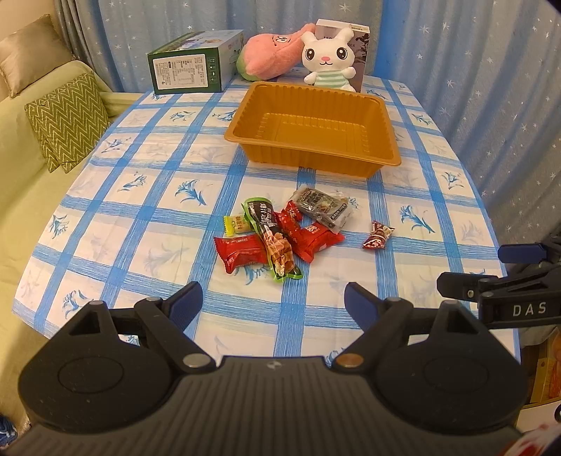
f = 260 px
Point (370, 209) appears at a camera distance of three hundred eighty-one millimetres.
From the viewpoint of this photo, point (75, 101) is eight hundred sixty-seven millimetres away.
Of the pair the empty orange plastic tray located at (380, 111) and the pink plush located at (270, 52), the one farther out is the pink plush.
